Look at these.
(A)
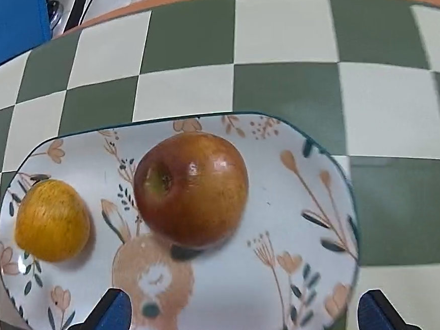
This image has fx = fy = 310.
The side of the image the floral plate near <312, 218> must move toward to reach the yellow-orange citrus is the left.
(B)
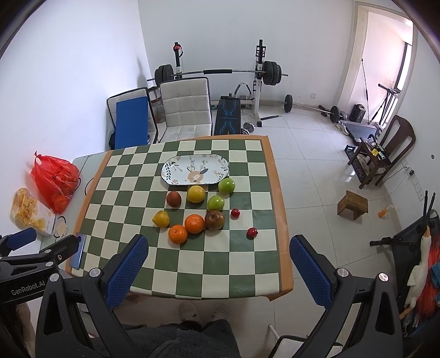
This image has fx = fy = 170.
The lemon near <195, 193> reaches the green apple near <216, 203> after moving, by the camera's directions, 2.7 in right, 1.3 in down and 0.7 in back.
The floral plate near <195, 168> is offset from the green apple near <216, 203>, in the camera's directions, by 3.4 in left, 5.1 in up and 5.4 in forward.
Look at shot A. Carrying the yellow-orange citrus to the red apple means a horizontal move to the right in the frame.
